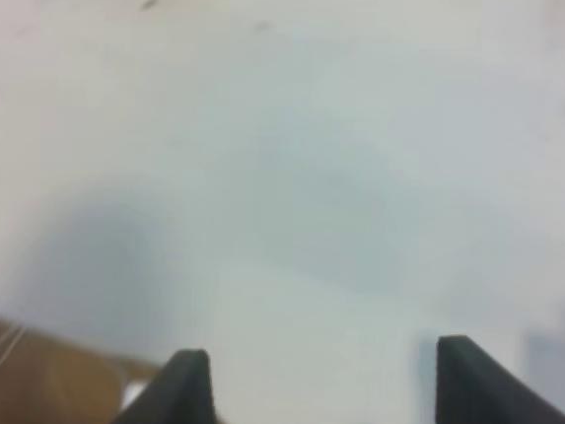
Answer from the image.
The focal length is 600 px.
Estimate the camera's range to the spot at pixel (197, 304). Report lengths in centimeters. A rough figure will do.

Close to 35 cm.

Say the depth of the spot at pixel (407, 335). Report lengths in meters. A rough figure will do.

The spot at pixel (407, 335) sits about 0.34 m away.

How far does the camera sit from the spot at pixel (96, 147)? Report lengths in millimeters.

Somewhere near 392 mm.

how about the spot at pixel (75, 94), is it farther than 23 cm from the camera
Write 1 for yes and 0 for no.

1

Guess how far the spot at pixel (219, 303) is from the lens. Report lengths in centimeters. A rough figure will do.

Close to 35 cm.

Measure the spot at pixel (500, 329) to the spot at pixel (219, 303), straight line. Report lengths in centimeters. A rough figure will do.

It comes to 16 cm.

